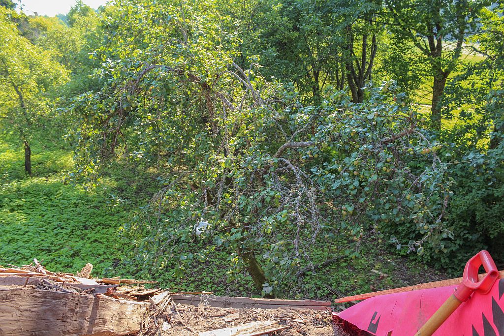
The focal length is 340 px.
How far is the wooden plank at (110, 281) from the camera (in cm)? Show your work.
Edges: (101, 280), (120, 282)
Real size ≈ 14.1 cm
Apparent size = √((120 − 101)² + (282 − 280)²) = 19 px
Depth = focal length × real size / apparent size = 340 × 14.1 / 19 = 252.3 cm
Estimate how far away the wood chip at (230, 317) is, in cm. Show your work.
Edges: (222, 318), (239, 313)
Real size ≈ 14.2 cm
Apparent size = √((239 − 222)² + (318 − 313)²) = 18 px
Depth = focal length × real size / apparent size = 340 × 14.2 / 18 = 268.2 cm
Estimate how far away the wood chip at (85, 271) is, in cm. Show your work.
Edges: (88, 262), (83, 277)
Real size ≈ 14.0 cm
Apparent size = √((88 − 83)² + (277 − 262)²) = 16 px
Depth = focal length × real size / apparent size = 340 × 14.0 / 16 = 297.5 cm
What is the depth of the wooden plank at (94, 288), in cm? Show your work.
Edges: (63, 285), (116, 287)
Real size ≈ 32.3 cm
Apparent size = √((116 − 63)² + (287 − 285)²) = 53 px
Depth = focal length × real size / apparent size = 340 × 32.3 / 53 = 207.2 cm
